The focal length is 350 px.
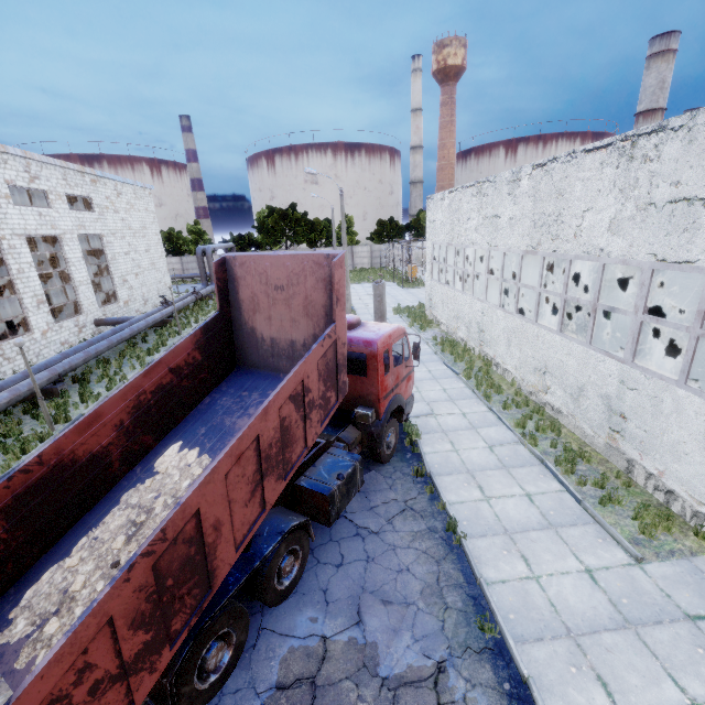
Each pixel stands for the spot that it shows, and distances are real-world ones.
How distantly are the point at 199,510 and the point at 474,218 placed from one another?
16.5m

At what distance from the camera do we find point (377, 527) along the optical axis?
7770 mm

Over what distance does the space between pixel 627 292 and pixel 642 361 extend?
13.1 ft

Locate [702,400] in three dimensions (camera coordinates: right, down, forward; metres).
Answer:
(6.91, 0.95, 6.96)

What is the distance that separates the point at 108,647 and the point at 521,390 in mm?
13536

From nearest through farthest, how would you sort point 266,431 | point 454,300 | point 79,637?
point 79,637
point 266,431
point 454,300

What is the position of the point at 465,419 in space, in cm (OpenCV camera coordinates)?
(380, 225, 1188)

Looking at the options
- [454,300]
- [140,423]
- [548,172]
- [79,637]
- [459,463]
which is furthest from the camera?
[454,300]

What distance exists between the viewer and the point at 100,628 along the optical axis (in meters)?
3.32

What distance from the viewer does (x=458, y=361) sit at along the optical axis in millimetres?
16750

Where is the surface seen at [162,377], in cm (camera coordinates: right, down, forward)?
(-364, 48, 676)

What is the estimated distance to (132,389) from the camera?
630 centimetres

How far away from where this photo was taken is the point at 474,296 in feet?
56.4

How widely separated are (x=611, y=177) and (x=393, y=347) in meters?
12.1

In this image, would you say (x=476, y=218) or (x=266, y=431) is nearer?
(x=266, y=431)

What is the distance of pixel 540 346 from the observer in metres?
12.1

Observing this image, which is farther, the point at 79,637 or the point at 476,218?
the point at 476,218

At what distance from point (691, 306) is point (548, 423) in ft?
44.2

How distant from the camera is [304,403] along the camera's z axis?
5.75 m

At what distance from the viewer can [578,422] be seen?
34.5 feet

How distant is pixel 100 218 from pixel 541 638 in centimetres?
3356

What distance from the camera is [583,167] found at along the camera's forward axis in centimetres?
955

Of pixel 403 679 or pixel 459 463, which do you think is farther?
pixel 459 463
